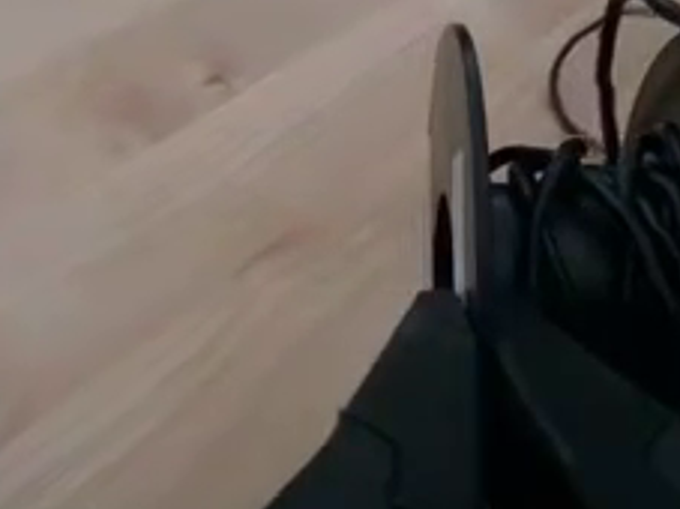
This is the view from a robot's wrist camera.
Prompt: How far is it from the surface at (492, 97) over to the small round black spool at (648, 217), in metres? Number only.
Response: 0.147

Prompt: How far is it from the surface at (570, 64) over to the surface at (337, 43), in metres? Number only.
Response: 0.069

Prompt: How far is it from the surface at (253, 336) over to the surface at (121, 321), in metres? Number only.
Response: 0.027

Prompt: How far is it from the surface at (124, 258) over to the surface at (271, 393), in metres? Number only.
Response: 0.048

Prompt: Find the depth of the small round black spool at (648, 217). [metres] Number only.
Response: 0.126

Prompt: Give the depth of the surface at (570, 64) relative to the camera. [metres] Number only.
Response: 0.280

